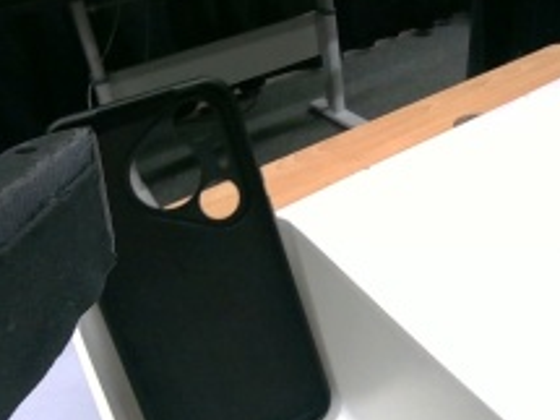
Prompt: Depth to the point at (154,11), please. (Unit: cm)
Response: 189.3 cm

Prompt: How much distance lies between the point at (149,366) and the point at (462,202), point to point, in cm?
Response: 25.9 cm

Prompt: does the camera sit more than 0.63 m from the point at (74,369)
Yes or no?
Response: no

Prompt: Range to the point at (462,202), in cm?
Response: 40.6 cm

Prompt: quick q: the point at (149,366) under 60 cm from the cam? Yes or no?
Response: yes

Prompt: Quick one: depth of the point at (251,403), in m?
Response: 0.258 m

